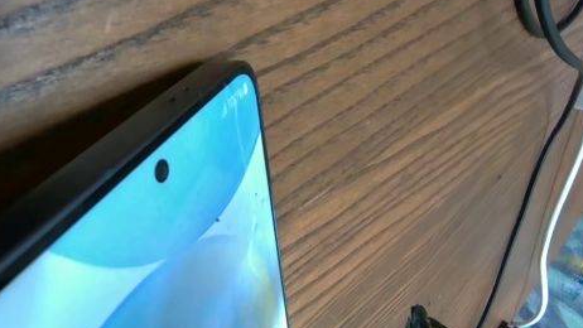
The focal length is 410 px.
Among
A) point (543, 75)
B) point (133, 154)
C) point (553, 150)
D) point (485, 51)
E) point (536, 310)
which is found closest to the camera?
point (133, 154)

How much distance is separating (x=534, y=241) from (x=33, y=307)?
0.53m

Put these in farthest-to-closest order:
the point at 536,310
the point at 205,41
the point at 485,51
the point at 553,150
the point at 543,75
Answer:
the point at 536,310
the point at 553,150
the point at 543,75
the point at 485,51
the point at 205,41

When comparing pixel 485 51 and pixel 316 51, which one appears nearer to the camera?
pixel 316 51

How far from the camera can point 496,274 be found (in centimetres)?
37.6

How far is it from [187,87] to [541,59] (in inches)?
9.90

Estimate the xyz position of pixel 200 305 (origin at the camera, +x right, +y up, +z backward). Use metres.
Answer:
(-0.019, -0.030, -0.085)

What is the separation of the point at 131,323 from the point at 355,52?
0.09 meters

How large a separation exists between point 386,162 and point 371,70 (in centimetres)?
4.0

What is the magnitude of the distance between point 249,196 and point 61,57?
0.149 feet

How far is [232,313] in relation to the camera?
9.7cm

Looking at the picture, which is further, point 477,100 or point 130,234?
point 477,100

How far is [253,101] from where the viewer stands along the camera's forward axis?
86mm

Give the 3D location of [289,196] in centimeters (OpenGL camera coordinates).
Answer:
(-0.1, -1.0, -12.1)

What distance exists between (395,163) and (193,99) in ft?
0.35

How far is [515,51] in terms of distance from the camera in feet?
0.72

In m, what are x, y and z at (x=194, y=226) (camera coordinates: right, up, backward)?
(-0.019, -0.012, -0.077)

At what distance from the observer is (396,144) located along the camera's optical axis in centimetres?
15.8

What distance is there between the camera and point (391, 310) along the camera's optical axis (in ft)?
0.70

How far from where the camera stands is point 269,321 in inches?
4.52

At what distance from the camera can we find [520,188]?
33.1 centimetres

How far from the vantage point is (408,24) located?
138 mm

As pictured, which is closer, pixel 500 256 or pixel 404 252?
pixel 404 252
